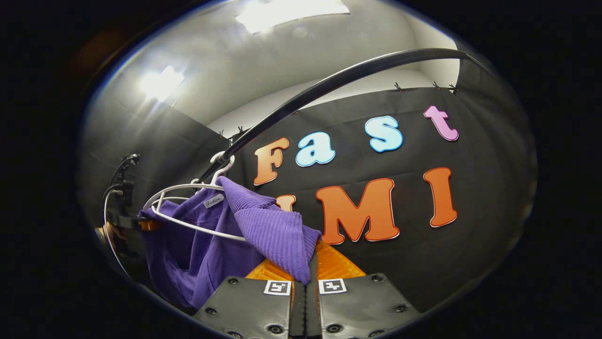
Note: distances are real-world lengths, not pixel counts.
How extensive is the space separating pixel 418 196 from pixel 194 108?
10.172ft

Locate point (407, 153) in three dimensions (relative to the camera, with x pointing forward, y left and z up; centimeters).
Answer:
(60.3, -50.9, 10.6)

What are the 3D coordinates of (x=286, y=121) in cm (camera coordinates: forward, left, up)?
(107.4, 11.8, 44.2)

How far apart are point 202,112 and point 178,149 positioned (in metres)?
1.91

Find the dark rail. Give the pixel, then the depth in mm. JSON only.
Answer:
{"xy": [338, 80], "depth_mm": 123}

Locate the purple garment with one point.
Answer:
(272, 231)

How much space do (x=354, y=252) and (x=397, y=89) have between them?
118.4 centimetres

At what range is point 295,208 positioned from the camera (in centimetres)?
77.0

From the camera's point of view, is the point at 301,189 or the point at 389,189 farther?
the point at 301,189

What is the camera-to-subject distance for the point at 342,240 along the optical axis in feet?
1.99

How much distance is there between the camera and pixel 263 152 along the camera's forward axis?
104.1cm

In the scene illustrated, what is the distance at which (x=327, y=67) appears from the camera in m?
1.50

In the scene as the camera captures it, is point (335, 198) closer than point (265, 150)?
Yes

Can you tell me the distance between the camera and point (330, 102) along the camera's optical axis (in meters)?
0.97

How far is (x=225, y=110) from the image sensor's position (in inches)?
85.88

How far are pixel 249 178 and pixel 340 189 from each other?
637 mm

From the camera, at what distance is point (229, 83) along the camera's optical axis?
1626 millimetres

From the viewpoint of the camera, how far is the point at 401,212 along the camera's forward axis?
531 mm
